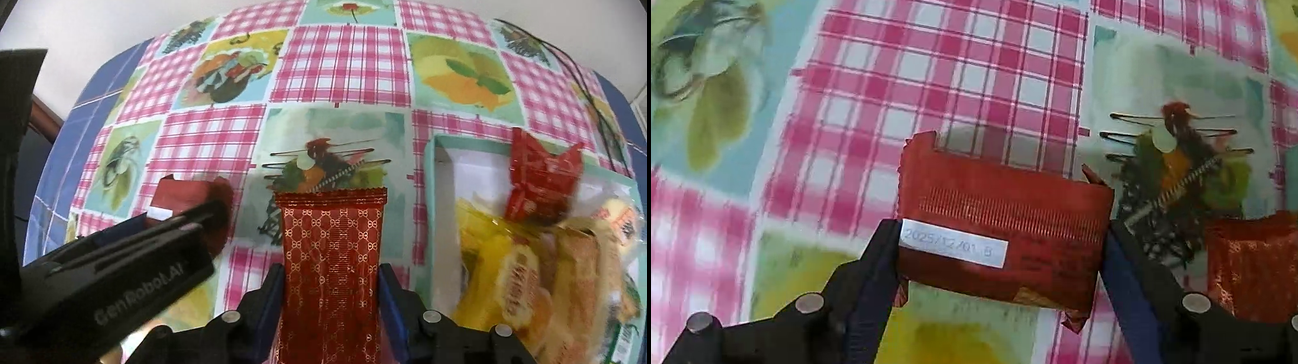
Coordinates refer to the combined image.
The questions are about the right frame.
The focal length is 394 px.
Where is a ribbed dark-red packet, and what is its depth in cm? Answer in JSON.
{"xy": [1007, 232], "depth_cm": 10.8}
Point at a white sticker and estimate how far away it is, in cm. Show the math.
Location: (953, 246)
Edges: (901, 232), (1006, 255)
Span in pixels = sqrt((1006 - 901)^2 + (255 - 232)^2) = 107 px
Physical span ≈ 3.1 cm
Depth = focal length * physical span / span in pixels = 394 * 3.1 / 107 = 11.4 cm
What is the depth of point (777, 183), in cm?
13.8
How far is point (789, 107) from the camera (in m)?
0.149
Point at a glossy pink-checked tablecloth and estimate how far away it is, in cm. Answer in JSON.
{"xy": [950, 47], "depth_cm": 16.9}
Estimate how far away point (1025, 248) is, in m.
0.107
